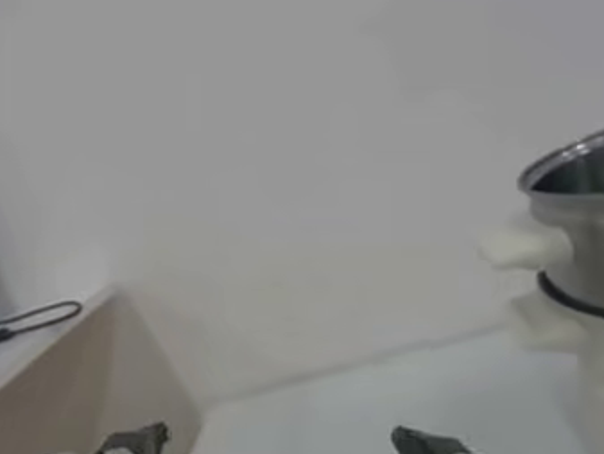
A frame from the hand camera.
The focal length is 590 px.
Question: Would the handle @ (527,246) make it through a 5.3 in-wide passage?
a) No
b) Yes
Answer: b)

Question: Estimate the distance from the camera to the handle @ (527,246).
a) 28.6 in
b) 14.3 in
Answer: b)

